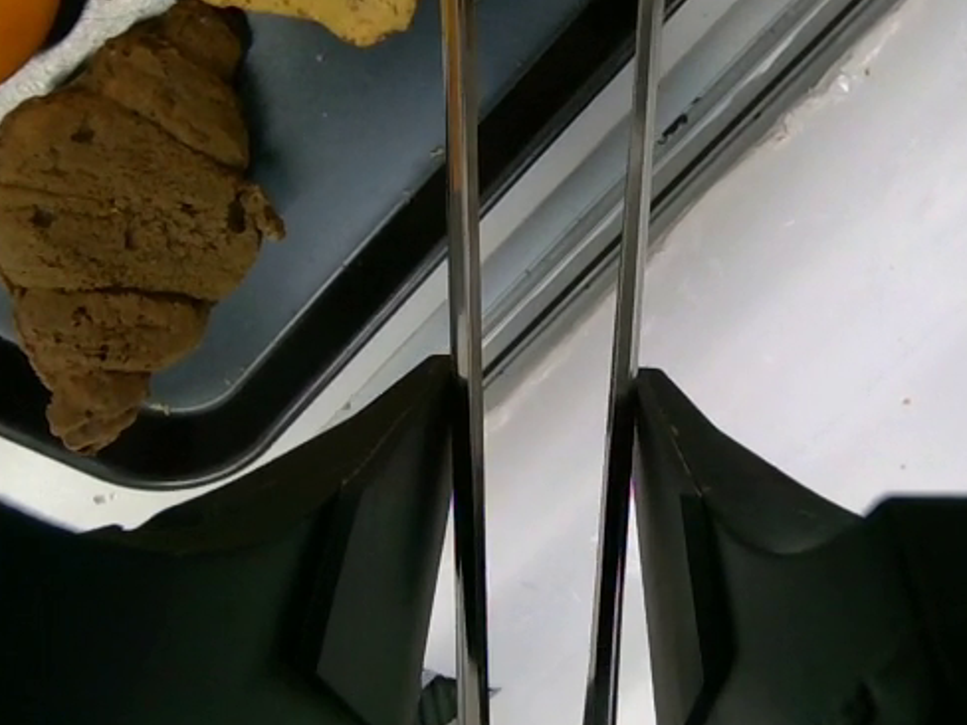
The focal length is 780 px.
Is the dark brown croissant less or more of a hazard to an arm working on the right side of the view than to one on the left?
Less
If this photo were flipped top to bottom, which half would the dark brown croissant appear in, right or left?
Left
